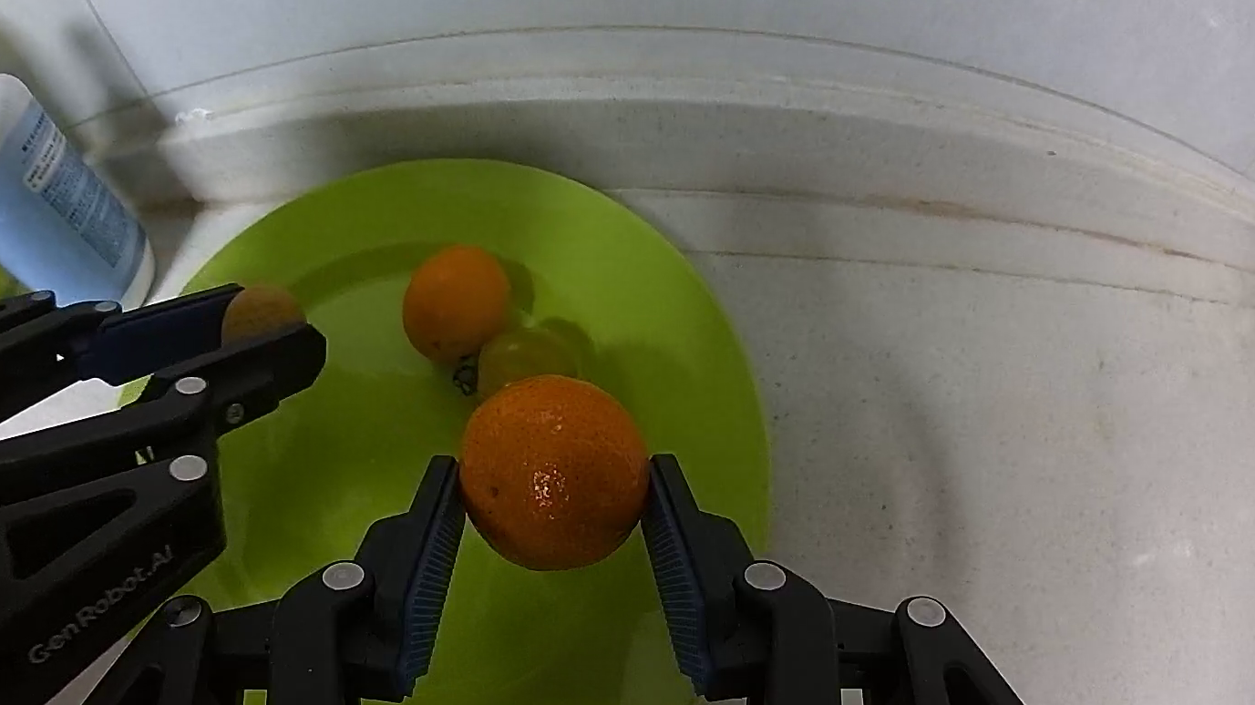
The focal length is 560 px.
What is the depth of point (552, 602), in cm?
13.6
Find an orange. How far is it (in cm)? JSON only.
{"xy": [551, 463], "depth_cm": 9.9}
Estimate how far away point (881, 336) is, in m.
0.170
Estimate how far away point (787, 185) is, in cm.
19.8
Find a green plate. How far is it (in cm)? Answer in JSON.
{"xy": [551, 689], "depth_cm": 11.9}
